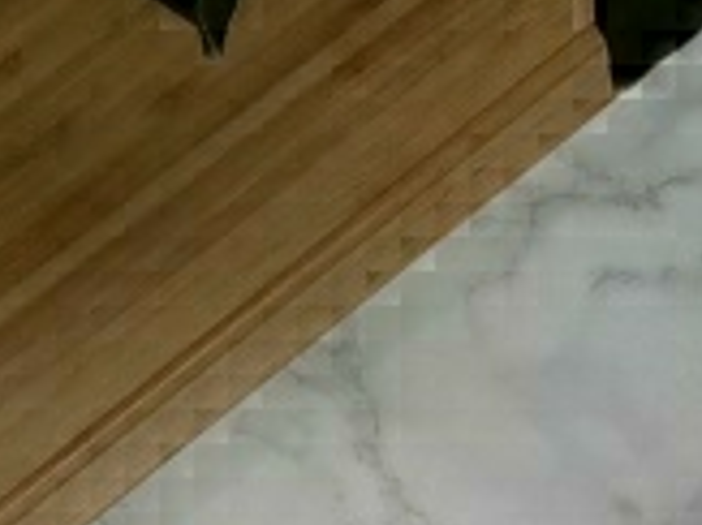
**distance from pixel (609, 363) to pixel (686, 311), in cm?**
About 3.3 cm apart.

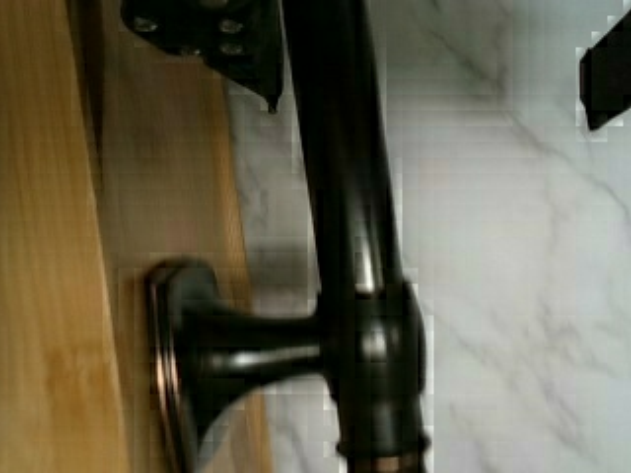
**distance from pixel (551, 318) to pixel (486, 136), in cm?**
About 7.4 cm apart.

